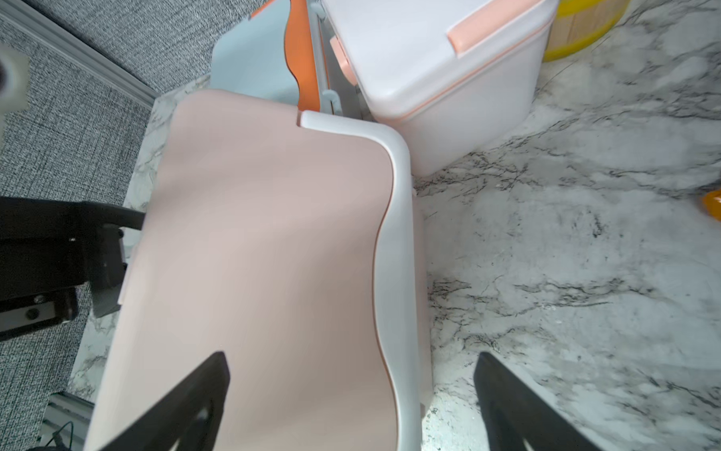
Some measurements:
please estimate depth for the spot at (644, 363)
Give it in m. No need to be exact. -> about 0.23m
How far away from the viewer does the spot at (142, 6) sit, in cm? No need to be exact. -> about 55cm
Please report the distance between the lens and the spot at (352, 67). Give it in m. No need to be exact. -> about 0.25m
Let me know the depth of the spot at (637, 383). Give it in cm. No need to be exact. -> about 23cm
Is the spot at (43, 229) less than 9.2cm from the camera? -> no
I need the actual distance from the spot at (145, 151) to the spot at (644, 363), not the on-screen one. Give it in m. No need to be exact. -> about 0.98m
